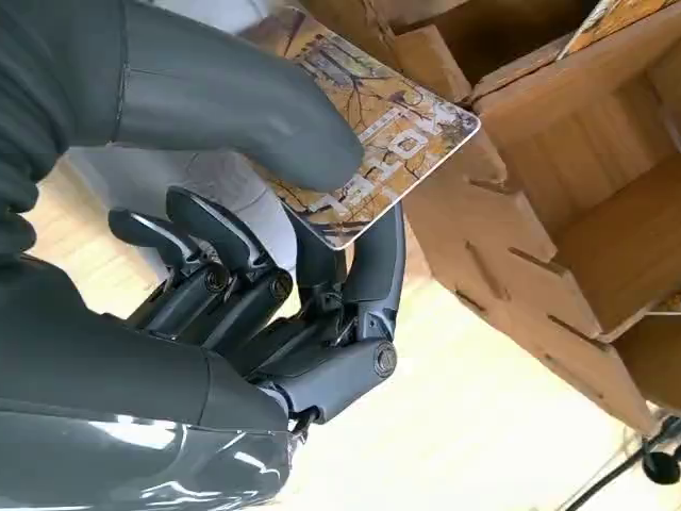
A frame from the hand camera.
Point (411,368) is farther from the camera than point (635,297) by 13.7 centimetres.
The additional distance from the camera to point (594,441), beyond point (421,428), is 9.5 centimetres.
In camera coordinates, point (403,448) has a depth of 29.5 centimetres.
The distance from the camera to point (527,254) is 13.6 centimetres.
The distance between the camera and point (424,472) comes out to 31.2 centimetres.
A string stretched from point (411,368) to point (635,297) would measure 15.5 centimetres.
